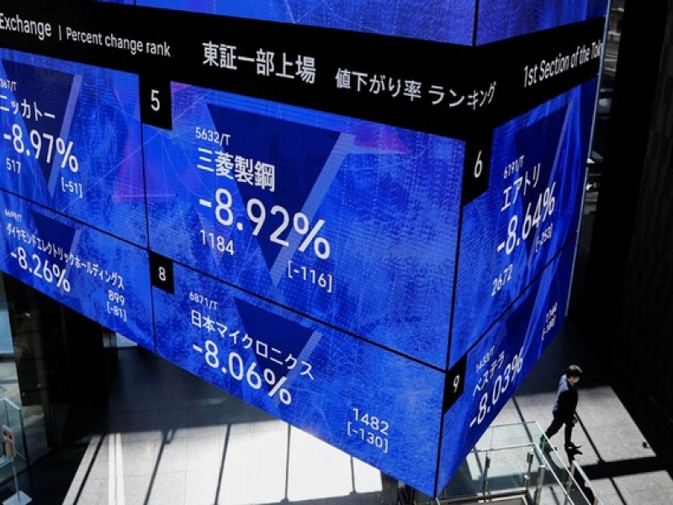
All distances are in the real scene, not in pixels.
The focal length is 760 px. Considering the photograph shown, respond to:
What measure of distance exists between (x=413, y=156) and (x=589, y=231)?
12.6 metres

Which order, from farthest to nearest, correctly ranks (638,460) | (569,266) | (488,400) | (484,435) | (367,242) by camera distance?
(638,460)
(484,435)
(569,266)
(488,400)
(367,242)

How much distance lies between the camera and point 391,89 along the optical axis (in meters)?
3.34

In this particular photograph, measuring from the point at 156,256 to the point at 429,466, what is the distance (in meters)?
2.17

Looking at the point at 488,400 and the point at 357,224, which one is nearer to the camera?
the point at 357,224

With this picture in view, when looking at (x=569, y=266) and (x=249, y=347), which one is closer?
(x=249, y=347)

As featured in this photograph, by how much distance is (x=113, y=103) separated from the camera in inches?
188

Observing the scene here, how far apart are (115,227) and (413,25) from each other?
273 centimetres

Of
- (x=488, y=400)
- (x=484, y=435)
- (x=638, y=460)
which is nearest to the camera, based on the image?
(x=488, y=400)

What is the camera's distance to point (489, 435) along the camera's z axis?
9318 millimetres

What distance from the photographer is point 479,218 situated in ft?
11.3

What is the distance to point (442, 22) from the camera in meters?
3.06

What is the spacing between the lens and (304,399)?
4.34 m

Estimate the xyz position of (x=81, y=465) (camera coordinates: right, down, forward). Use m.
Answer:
(-3.78, 3.16, 11.30)

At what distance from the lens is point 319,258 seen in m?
3.90

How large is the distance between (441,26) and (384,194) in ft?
2.59

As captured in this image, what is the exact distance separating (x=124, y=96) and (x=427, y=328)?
245 cm

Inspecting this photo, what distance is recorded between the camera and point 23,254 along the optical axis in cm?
601

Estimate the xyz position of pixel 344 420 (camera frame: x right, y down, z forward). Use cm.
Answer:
(4, 92, 419)

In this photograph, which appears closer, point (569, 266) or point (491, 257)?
point (491, 257)

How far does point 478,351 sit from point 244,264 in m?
1.38

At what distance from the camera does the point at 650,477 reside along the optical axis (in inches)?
431

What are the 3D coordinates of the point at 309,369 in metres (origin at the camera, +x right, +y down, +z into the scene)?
(-0.15, 0.66, 4.26)
